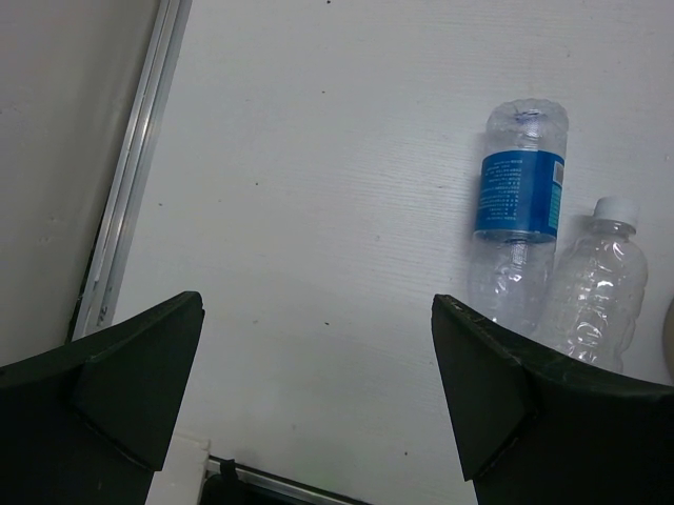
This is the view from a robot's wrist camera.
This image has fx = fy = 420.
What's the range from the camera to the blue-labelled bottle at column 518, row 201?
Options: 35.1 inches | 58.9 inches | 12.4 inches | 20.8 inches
12.4 inches
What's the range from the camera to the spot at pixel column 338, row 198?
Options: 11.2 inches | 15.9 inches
15.9 inches
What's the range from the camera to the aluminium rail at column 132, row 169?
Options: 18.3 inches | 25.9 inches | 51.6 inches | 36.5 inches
18.3 inches
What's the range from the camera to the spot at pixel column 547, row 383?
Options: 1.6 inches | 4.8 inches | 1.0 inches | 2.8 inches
2.8 inches
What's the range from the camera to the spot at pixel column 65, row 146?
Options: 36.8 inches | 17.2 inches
17.2 inches
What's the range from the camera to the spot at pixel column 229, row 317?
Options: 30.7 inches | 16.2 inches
16.2 inches
